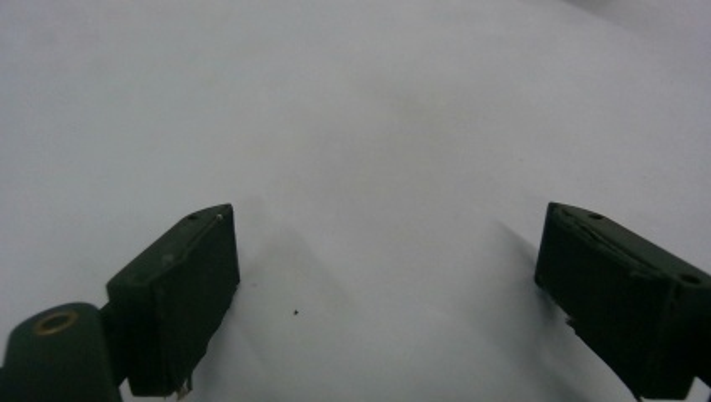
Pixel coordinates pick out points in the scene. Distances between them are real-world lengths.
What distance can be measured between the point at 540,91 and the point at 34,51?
0.199 metres

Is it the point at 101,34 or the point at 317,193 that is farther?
the point at 101,34

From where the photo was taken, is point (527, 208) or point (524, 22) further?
point (524, 22)

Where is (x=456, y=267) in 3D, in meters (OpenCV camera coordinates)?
(0.029, 0.019, 0.102)

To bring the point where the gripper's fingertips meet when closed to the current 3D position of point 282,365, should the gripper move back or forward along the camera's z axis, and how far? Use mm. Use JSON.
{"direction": "back", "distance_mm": 21}

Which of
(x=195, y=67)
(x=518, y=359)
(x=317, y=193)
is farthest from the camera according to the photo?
(x=195, y=67)

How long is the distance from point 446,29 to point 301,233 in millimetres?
104

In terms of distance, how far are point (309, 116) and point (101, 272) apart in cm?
8.0

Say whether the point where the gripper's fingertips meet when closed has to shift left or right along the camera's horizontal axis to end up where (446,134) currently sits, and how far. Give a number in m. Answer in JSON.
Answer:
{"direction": "right", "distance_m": 0.022}

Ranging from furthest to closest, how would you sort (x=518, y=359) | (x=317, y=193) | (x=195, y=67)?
(x=195, y=67) > (x=317, y=193) > (x=518, y=359)

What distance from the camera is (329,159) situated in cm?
12.0

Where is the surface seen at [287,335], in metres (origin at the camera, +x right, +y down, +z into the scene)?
(-0.017, 0.035, 0.095)

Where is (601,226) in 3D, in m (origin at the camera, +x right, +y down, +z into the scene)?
(0.050, 0.005, 0.073)

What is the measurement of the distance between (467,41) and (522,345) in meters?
0.114

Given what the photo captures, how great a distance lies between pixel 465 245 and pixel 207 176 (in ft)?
0.273

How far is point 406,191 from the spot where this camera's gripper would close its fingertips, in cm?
1.2

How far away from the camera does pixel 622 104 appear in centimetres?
12.8

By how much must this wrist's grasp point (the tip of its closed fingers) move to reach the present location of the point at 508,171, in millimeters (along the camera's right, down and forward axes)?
(41, -16, 4)

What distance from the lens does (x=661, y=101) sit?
129mm

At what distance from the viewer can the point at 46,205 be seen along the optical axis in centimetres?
11.4

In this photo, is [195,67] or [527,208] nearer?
[527,208]

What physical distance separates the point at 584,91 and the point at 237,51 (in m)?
0.133

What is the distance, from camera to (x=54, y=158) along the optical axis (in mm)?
122

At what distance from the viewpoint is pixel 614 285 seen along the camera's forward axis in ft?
0.215

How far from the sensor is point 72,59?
145 mm

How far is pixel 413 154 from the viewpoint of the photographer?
12.0 cm

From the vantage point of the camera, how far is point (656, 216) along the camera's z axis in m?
0.108
